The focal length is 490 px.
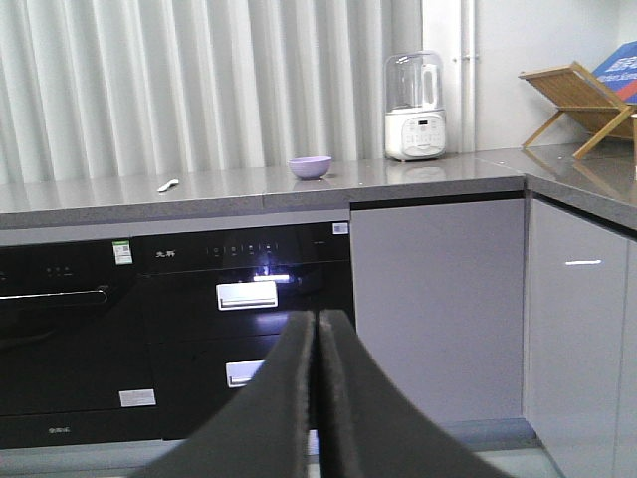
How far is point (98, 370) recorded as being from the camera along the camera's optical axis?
55.65 inches

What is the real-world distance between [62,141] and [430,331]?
154.4 cm

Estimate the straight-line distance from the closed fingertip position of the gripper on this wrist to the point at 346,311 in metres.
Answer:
1.283

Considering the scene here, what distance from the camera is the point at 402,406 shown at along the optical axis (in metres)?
0.078

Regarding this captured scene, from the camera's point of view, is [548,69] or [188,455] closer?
[188,455]

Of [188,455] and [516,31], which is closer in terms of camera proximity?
[188,455]

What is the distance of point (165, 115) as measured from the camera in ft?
6.219

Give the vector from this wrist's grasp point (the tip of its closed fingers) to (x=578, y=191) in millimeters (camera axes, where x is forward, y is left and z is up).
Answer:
(915, -534, 96)

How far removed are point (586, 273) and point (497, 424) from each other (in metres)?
0.656

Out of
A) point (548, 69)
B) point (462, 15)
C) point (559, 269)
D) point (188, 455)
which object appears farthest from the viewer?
point (462, 15)

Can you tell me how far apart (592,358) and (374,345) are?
0.554 meters

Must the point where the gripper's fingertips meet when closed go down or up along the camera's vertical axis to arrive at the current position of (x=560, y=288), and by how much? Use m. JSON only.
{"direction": "down", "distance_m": 0.121}

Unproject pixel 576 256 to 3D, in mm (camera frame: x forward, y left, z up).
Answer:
(1073, -550, -71)

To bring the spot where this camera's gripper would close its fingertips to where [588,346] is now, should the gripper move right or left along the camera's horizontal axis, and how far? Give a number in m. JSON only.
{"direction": "right", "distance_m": 0.565}

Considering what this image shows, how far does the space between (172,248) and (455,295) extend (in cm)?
78.1

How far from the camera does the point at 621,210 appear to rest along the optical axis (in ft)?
2.928

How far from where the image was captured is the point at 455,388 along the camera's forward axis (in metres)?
1.440

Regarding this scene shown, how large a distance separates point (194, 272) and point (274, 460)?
133.7 centimetres

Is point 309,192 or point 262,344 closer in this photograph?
point 309,192

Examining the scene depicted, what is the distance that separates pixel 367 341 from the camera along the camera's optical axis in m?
1.401

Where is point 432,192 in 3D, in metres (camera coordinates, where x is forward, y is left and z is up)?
(1.289, -0.291, 0.080)

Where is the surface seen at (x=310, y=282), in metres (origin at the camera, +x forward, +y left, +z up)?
(1.362, 0.029, -0.163)

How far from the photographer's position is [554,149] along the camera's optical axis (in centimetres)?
171.3

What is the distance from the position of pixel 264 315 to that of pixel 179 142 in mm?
885

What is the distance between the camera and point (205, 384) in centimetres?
143.2

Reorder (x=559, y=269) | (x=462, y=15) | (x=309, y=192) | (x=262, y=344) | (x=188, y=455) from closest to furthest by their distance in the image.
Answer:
(x=188, y=455) → (x=559, y=269) → (x=309, y=192) → (x=262, y=344) → (x=462, y=15)

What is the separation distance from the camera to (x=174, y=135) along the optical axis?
75.97 inches
